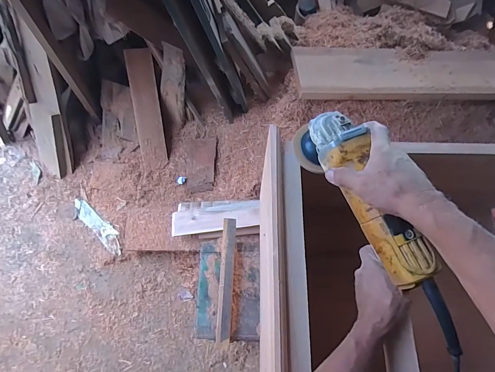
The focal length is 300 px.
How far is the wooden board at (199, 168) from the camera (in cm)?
138.2
